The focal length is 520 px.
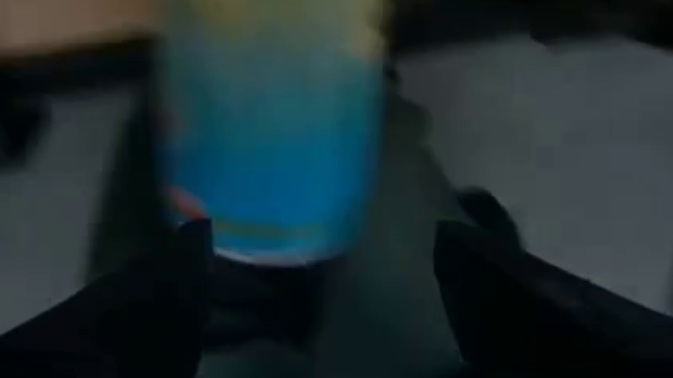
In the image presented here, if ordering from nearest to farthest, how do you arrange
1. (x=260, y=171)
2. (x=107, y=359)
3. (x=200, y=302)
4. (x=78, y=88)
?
(x=107, y=359)
(x=200, y=302)
(x=260, y=171)
(x=78, y=88)

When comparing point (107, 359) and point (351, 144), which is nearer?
point (107, 359)

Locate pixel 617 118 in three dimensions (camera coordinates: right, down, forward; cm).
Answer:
(14.7, -3.7, 28.4)

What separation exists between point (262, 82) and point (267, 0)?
2.2cm

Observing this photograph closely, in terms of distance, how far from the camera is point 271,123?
0.484ft

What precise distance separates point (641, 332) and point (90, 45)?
18.7 centimetres

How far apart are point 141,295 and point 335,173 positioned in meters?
0.10

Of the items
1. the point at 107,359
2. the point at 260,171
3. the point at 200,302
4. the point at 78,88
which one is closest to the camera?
the point at 107,359

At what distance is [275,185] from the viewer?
0.16m

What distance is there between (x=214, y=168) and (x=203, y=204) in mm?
14

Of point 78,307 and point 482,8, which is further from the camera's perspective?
point 482,8

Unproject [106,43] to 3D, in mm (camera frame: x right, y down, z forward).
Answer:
(-87, -55, 183)

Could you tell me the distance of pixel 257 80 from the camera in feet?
0.46

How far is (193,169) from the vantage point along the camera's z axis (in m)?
0.16

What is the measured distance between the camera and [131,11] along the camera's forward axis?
180 mm

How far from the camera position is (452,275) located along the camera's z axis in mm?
101

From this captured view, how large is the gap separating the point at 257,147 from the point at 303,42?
1.32 inches

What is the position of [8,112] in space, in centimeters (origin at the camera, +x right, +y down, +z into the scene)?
(-12.5, -2.9, 18.3)

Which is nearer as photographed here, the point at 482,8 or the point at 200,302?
the point at 200,302

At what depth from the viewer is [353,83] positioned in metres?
0.15

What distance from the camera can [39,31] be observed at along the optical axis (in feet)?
0.57

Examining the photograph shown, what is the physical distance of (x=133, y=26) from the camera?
0.18m
